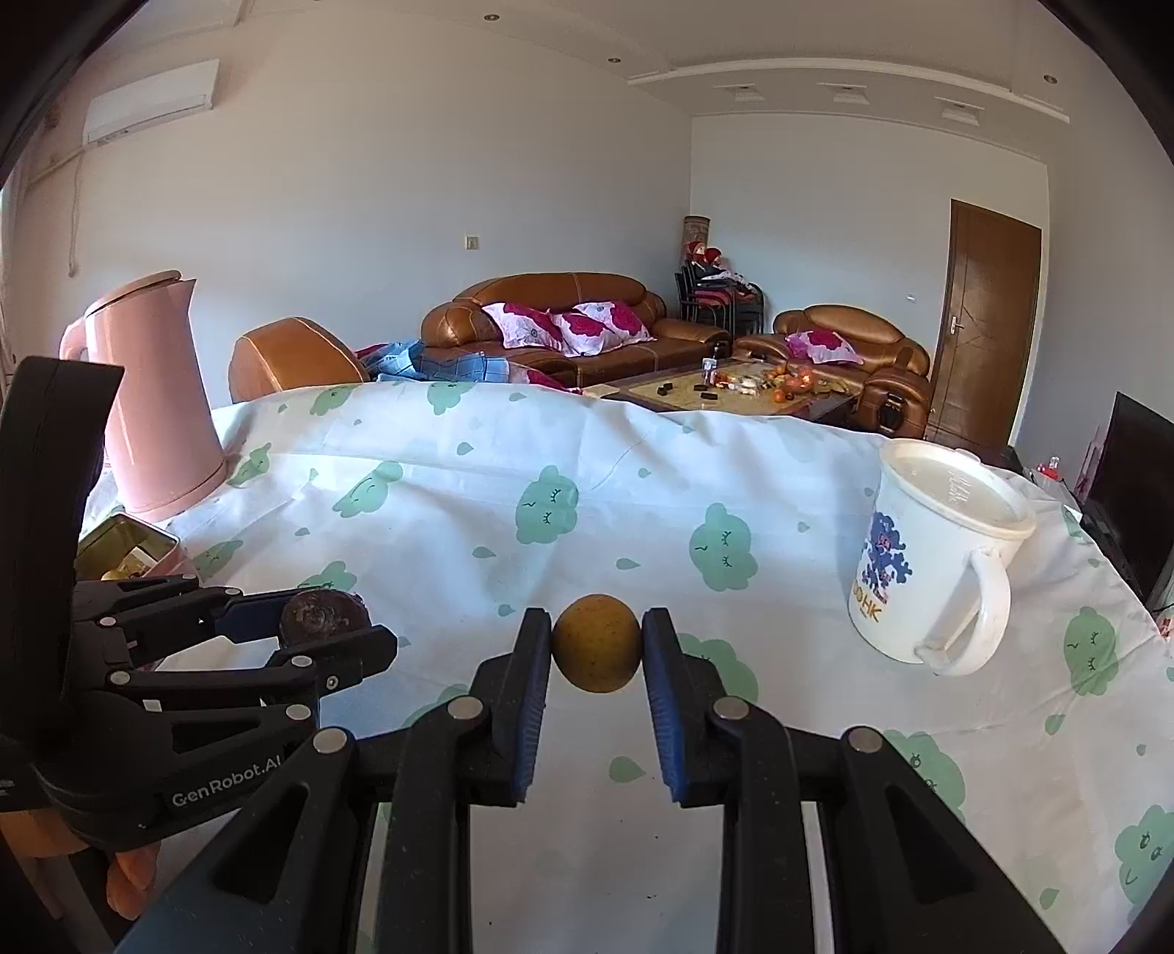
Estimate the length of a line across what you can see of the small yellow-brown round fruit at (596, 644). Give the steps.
Physical span ≈ 2.7 cm
Endpoints: (596, 594), (596, 692)
Span in pixels = 692 - 594 = 98 px
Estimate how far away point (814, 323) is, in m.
3.14
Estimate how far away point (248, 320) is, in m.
1.70
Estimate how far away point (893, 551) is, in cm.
18.2
